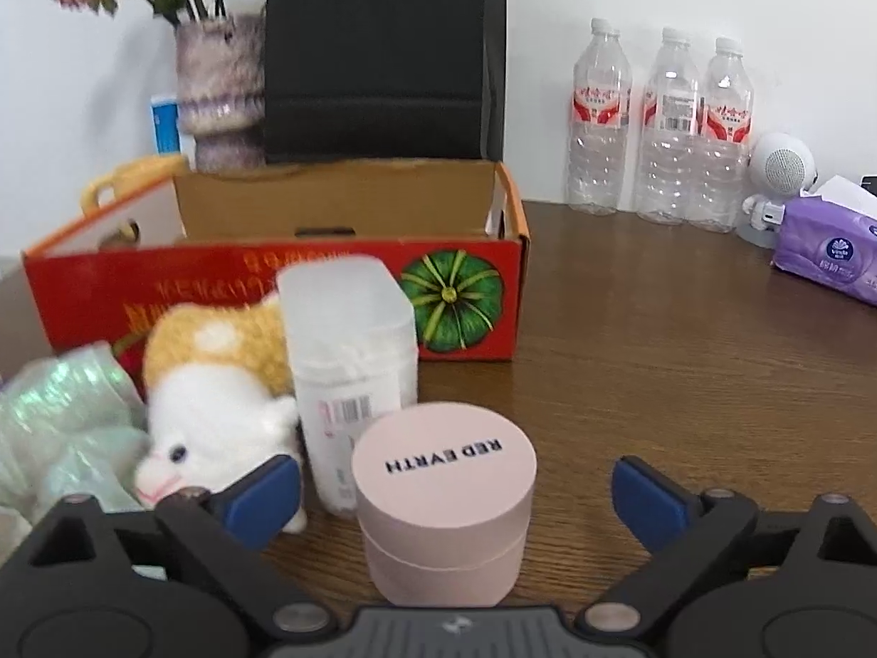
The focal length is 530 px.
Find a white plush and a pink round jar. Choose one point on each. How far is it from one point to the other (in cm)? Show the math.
White plush: at (216, 421), depth: about 17.2 cm
Pink round jar: at (445, 476), depth: about 14.8 cm
Difference in the image plane: about 8.2 cm
Depth difference = 17.2 - 14.8 = 2.4 cm
Straight-line distance = sqrt(difference in the image plane^2 + depth difference^2) = sqrt(8.2^2 + 2.4^2) = 8.5 cm
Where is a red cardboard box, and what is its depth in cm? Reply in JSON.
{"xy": [326, 203], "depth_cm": 47.3}
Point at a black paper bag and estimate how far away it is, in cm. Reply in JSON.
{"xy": [386, 30], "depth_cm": 45.9}
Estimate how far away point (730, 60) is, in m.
0.468
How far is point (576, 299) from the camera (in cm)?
37.8
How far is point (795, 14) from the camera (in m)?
0.441
